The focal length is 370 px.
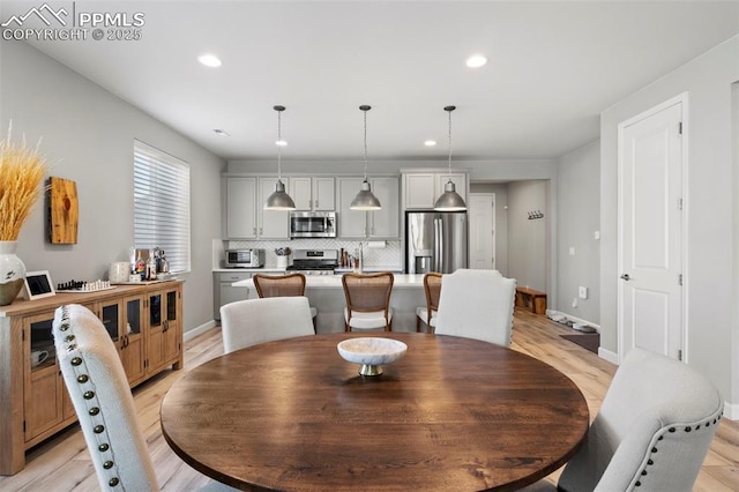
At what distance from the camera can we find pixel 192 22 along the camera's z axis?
224 centimetres

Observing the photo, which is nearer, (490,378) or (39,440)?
(490,378)

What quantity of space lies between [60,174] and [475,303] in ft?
10.0

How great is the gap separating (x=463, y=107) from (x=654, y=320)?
8.41 feet

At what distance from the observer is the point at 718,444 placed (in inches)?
87.0

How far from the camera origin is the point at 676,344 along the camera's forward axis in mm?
2932

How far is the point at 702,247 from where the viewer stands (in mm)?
2686

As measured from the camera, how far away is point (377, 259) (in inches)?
236

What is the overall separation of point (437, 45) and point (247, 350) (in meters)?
2.27

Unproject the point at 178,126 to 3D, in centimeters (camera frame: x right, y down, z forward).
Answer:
(-219, -137, 421)

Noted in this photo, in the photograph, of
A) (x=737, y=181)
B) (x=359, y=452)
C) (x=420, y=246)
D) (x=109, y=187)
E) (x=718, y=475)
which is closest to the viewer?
(x=359, y=452)

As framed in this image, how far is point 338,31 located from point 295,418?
231cm

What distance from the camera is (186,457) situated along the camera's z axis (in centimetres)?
76

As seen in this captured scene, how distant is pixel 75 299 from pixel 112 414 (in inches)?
78.8

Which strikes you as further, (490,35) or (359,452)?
(490,35)

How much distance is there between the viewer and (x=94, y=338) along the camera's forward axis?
760 millimetres

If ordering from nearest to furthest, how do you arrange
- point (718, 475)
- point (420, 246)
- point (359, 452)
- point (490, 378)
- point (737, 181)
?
point (359, 452) → point (490, 378) → point (718, 475) → point (737, 181) → point (420, 246)

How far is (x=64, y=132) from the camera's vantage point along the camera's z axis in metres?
2.74

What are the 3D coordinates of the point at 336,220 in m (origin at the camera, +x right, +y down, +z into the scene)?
(-0.52, -0.41, 5.75)

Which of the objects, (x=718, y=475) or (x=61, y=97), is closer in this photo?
(x=718, y=475)

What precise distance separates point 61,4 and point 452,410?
294 centimetres

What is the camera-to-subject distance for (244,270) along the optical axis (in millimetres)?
5375

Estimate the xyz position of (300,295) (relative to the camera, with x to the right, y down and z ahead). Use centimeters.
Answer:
(-60, 43, 321)
